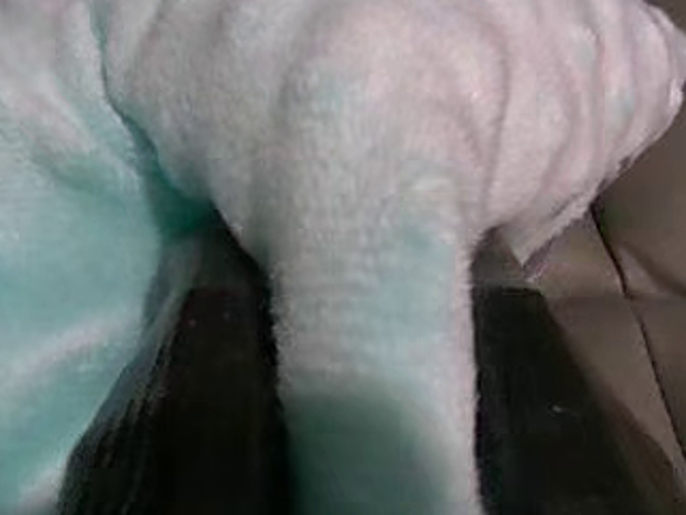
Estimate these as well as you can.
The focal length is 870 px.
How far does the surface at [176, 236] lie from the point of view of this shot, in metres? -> about 0.100 m
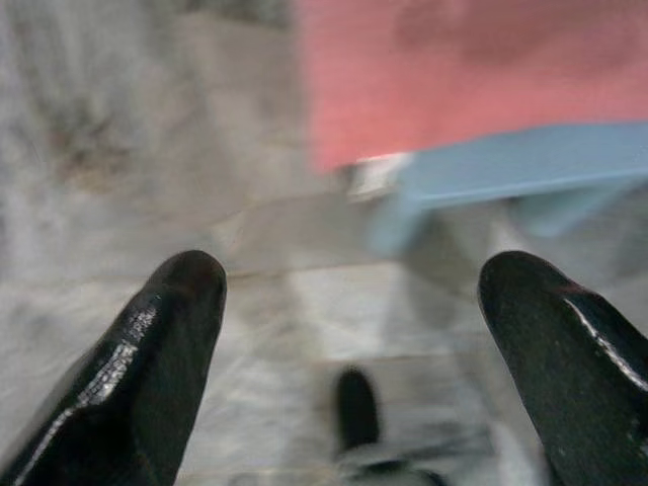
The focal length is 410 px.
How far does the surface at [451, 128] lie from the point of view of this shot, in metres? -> about 0.355 m
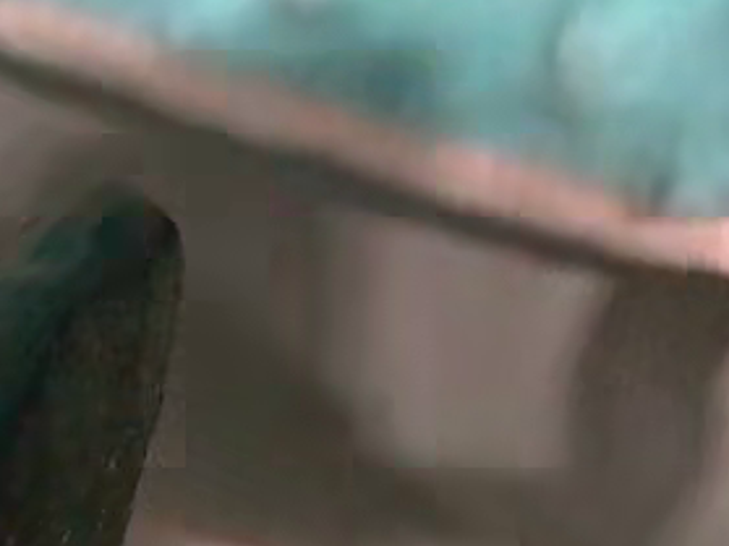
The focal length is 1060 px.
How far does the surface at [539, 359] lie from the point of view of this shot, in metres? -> about 0.166 m
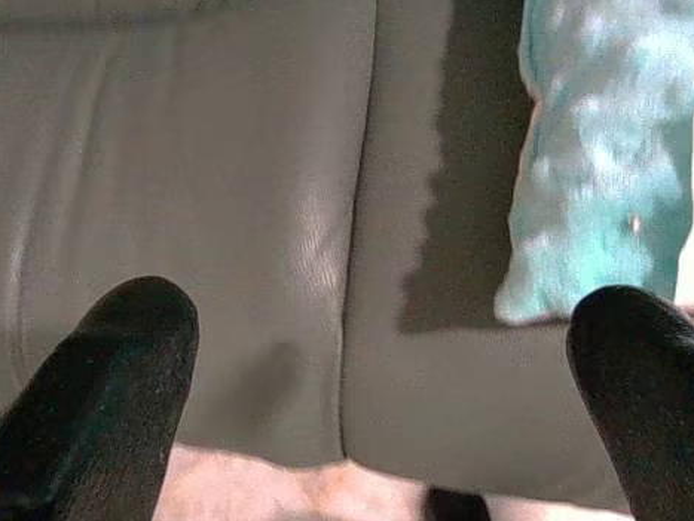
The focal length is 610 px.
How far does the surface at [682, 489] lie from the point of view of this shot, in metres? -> about 0.072 m
